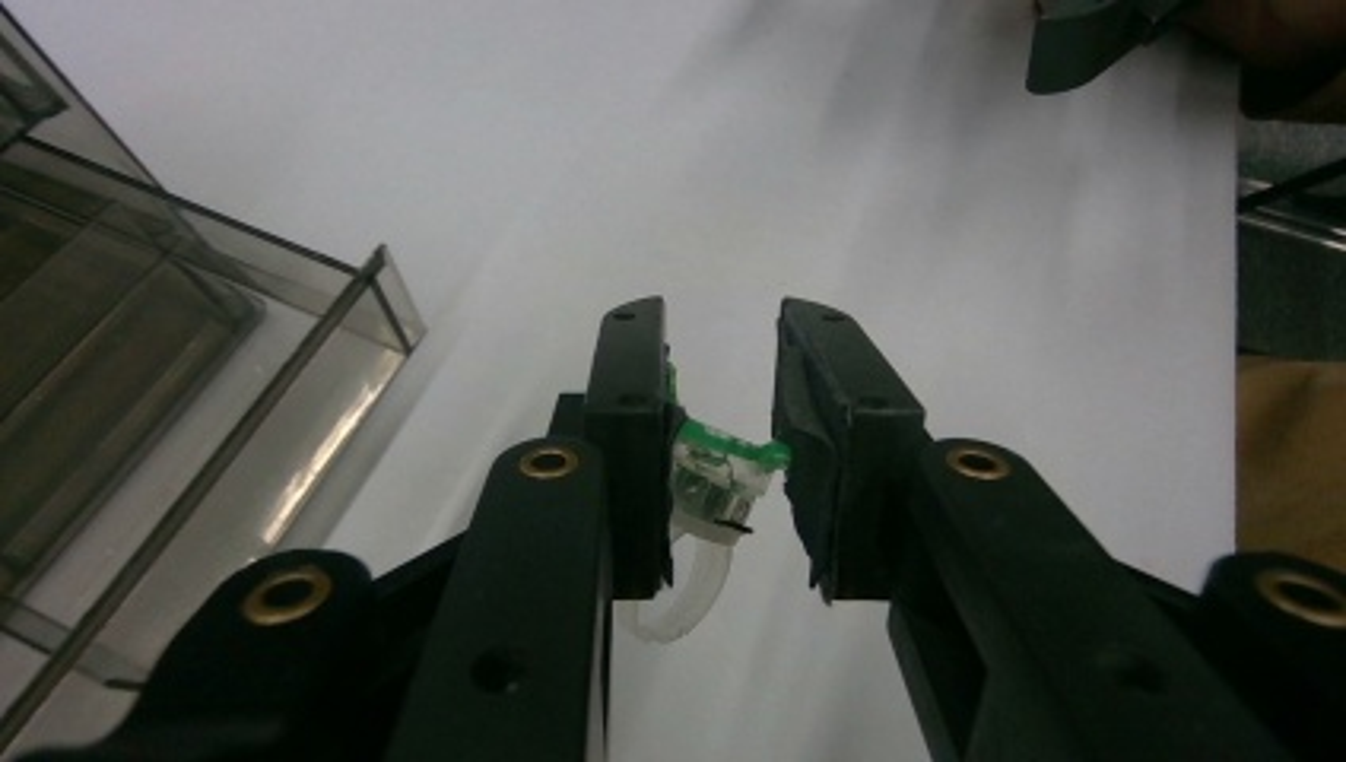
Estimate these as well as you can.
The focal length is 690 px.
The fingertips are 0.06 m off the tabletop.
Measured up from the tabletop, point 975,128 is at 0.00 m.
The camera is 0.16 m above the tabletop.
